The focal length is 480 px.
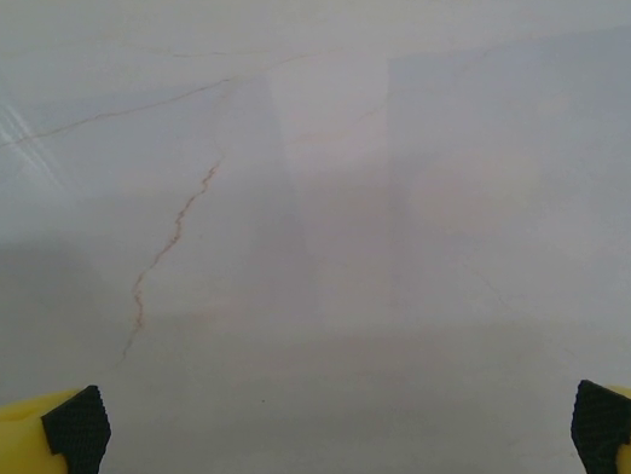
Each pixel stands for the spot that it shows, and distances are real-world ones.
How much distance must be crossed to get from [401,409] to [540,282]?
0.067m

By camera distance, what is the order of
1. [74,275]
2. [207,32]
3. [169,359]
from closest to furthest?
1. [169,359]
2. [74,275]
3. [207,32]

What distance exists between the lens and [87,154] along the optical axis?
241 mm

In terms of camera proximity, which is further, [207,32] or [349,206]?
[207,32]

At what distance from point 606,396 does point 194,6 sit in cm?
33.2

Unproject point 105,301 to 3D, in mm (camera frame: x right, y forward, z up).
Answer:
(-81, 185, -25)

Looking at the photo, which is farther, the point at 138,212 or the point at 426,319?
the point at 138,212

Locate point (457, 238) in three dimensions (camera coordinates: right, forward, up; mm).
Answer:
(55, 181, -1)

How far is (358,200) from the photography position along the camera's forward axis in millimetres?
199

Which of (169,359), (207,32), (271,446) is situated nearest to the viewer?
(271,446)

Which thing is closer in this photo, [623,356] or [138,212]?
[623,356]

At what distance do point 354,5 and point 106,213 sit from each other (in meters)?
0.199

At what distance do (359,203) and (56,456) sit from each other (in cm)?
14.2

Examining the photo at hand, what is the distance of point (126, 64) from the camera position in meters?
0.289

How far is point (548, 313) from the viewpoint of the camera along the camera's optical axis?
0.516 ft

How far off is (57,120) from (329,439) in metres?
0.226

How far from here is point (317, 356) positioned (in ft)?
0.525

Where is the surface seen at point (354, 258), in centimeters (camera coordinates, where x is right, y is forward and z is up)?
(1.5, 18.2, -0.8)

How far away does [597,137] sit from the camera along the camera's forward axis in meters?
0.203

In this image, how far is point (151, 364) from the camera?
0.545 feet

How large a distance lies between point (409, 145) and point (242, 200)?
79 mm

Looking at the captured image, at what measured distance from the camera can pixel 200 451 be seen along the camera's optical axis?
0.146 meters

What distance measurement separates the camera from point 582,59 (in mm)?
237
